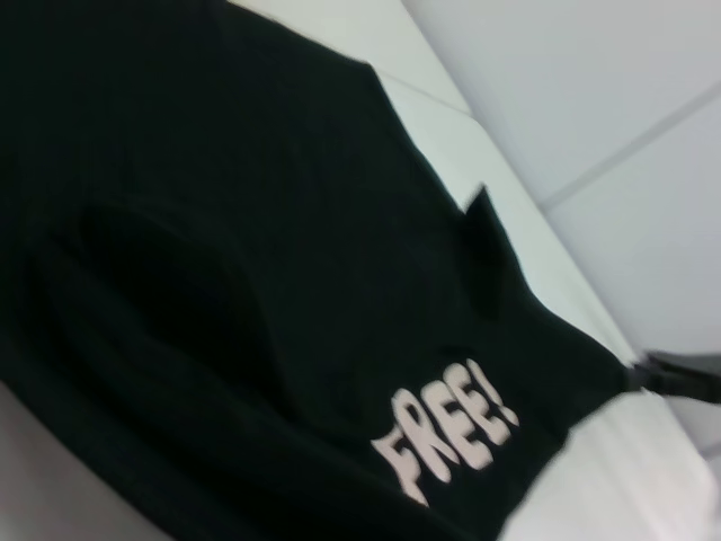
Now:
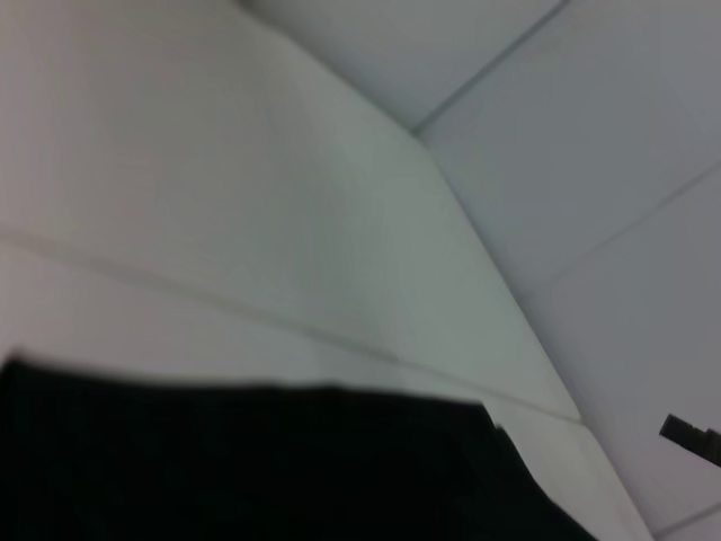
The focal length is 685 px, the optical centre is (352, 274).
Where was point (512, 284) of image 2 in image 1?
out of view
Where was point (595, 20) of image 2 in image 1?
out of view
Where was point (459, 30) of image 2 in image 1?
out of view
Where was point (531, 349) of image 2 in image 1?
[415, 44]
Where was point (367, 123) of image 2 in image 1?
out of view
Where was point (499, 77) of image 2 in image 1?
out of view
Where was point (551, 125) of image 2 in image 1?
out of view
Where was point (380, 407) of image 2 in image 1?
[258, 44]
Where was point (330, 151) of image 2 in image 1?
out of view
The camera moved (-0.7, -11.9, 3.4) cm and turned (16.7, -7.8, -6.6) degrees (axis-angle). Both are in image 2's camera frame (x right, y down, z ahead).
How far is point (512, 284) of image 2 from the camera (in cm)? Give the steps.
Same point in image 1: out of view, so can't triangulate
Depth by eye ≈ 108.6 cm
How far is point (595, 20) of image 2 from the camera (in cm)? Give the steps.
Same point in image 1: out of view, so can't triangulate
Depth by eye ≈ 110.2 cm
